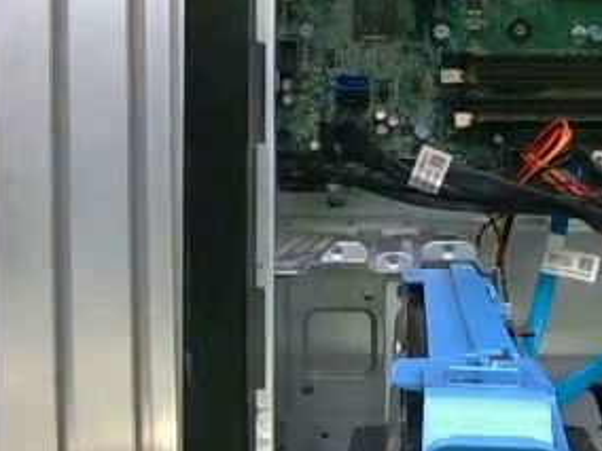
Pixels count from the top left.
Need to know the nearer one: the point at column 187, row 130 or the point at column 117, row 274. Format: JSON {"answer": "point at column 187, row 130"}
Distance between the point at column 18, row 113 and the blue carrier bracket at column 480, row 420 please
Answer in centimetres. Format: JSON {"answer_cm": 38.2}
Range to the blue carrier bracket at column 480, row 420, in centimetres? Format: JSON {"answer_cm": 11.6}
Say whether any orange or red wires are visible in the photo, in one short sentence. Yes, there are some orange and red wires on the right.
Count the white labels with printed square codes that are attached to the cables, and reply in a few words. Two labels
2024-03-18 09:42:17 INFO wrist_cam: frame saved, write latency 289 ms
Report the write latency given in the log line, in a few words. 289 ms
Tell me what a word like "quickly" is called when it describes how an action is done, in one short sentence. A word like "quickly" is called an adverb.
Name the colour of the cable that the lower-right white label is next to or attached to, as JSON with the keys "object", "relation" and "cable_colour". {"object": "white label", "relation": "on", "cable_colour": "blue"}
